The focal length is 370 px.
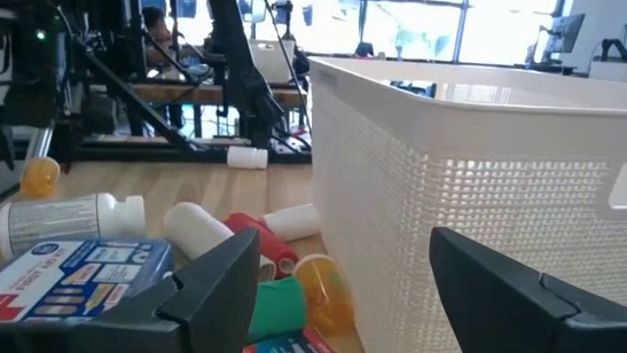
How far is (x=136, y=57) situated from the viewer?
1805 millimetres

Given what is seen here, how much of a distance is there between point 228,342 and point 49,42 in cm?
56.1

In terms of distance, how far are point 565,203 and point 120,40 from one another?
6.775ft

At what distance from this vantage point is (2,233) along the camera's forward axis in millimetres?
352

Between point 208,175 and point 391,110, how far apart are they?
19.73 inches

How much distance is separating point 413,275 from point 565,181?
0.282ft

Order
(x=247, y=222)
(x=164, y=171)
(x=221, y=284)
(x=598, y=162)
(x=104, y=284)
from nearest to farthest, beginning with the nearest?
(x=221, y=284) < (x=598, y=162) < (x=104, y=284) < (x=247, y=222) < (x=164, y=171)

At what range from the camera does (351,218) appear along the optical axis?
0.300 meters

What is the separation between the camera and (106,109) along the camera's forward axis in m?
0.566

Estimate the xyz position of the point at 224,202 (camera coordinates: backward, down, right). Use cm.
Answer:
(-54.9, 3.8, -13.1)

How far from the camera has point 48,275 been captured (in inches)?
12.21

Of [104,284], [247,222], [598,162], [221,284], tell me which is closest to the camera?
[221,284]

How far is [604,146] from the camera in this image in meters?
0.167

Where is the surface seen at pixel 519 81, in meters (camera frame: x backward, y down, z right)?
(-0.478, -0.123, 0.268)

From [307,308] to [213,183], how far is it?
355 mm

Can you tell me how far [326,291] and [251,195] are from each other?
29.1cm

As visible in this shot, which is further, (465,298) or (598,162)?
(598,162)

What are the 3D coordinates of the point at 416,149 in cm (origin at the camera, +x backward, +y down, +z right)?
(-17.5, -1.3, 4.9)

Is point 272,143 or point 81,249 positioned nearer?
point 81,249

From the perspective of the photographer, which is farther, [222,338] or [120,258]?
[120,258]

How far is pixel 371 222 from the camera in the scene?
9.82 inches

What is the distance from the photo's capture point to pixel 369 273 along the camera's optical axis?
10.40 inches

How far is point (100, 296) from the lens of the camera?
291 millimetres
